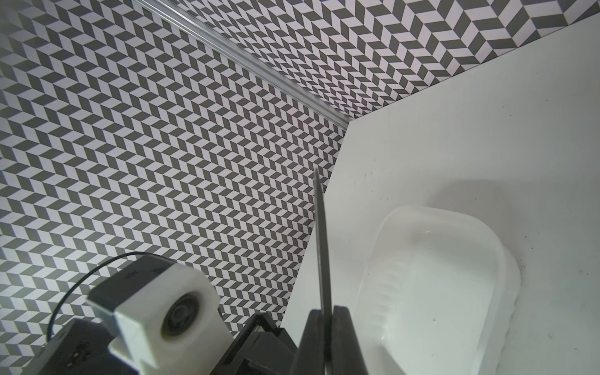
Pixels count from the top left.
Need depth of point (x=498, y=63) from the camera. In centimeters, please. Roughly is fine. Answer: Its depth is about 30 cm.
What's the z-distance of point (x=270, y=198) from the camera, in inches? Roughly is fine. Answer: Its depth is about 27 in.
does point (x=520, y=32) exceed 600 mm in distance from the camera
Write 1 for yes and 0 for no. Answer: 0
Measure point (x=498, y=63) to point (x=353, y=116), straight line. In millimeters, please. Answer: Around 400 mm, point to point.
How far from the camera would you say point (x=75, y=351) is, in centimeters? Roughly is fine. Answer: The camera is 14 cm from point (x=75, y=351).
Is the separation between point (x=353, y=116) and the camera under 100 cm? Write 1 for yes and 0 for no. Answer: 1
